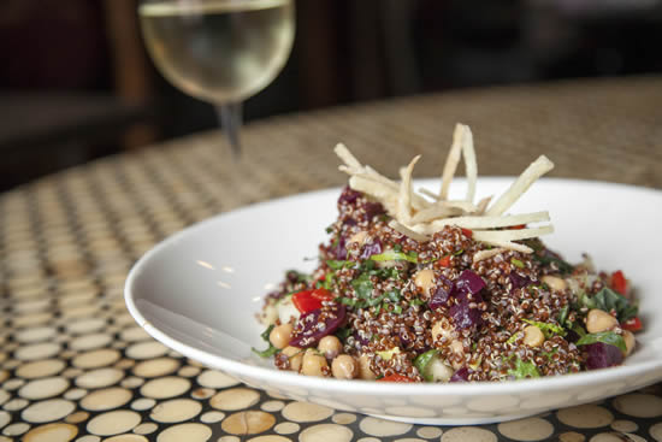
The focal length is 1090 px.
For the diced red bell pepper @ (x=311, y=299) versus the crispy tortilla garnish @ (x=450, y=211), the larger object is the crispy tortilla garnish.
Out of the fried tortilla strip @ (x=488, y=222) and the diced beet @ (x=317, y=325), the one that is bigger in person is the fried tortilla strip.
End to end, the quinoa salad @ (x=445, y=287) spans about 6 inches.
